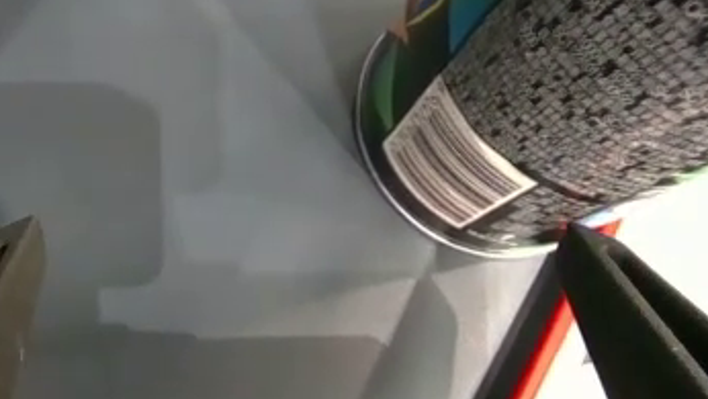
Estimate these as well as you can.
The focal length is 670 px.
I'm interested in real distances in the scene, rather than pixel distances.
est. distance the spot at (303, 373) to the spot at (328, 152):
5.1 centimeters
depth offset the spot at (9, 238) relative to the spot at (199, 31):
-5.3 centimeters
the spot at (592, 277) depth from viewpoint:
11.9 centimeters
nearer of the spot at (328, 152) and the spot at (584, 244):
the spot at (584, 244)
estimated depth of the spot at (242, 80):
16.1 centimeters
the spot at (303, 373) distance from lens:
14.3 centimeters
